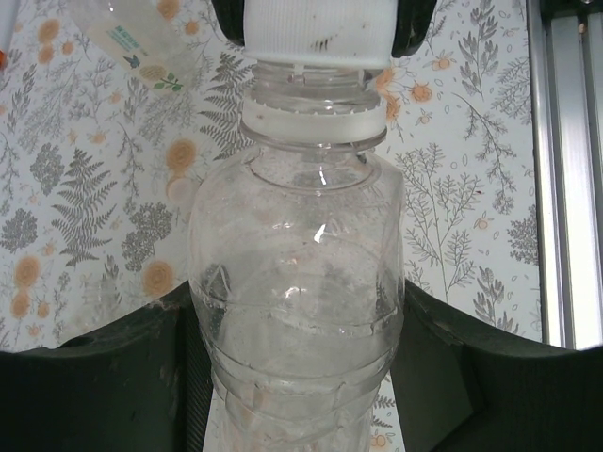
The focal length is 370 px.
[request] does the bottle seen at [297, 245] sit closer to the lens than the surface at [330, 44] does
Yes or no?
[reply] No.
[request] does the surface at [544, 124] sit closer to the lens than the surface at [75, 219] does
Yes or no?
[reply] Yes.
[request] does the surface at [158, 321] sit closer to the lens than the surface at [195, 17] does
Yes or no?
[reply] Yes.
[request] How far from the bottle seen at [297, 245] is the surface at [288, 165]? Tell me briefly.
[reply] Estimated: 2.0 cm.
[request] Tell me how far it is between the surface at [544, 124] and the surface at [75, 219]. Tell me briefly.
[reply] About 52.9 cm.
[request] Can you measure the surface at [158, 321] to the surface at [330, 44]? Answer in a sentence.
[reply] That's roughly 7.3 cm.
